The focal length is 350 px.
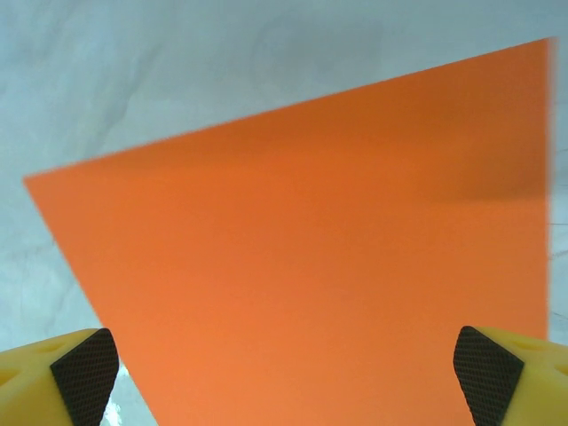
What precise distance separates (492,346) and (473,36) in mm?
88

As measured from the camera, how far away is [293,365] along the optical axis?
16.5cm

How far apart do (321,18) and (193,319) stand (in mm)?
134

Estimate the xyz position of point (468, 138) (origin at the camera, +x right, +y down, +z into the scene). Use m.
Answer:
(0.063, -0.025, 0.115)

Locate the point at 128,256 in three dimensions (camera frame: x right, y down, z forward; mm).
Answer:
(-67, 18, 153)

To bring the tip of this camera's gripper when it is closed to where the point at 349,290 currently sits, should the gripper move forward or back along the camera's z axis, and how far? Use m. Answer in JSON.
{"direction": "forward", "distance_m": 0.052}

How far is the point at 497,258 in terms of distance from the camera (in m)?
0.130

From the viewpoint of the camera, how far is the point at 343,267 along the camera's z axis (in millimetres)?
141

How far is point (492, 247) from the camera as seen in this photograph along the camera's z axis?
0.129 meters

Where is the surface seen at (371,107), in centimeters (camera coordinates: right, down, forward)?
(3.0, -3.5, 11.5)

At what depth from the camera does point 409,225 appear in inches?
5.11

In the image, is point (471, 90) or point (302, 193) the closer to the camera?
point (471, 90)

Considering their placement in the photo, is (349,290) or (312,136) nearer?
(312,136)

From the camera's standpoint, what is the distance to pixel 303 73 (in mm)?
114

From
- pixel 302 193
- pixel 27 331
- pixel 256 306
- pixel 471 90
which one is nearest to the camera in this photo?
pixel 471 90

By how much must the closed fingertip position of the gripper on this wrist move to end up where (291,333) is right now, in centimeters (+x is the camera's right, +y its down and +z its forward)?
(0.4, 1.9, 6.5)

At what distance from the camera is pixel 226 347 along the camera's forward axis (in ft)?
0.546

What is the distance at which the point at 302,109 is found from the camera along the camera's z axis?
119 millimetres

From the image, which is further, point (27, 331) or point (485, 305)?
point (27, 331)

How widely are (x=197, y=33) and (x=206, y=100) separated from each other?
0.021m

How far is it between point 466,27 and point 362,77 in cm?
3.2

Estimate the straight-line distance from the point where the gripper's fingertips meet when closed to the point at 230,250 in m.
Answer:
0.060

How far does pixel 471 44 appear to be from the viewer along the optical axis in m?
0.104

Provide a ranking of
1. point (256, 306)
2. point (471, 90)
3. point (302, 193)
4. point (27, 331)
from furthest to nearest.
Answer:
1. point (27, 331)
2. point (256, 306)
3. point (302, 193)
4. point (471, 90)

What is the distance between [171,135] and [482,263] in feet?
0.415

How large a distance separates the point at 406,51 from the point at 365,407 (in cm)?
15.9

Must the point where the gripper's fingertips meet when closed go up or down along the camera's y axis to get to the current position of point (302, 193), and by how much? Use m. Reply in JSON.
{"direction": "up", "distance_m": 0.043}
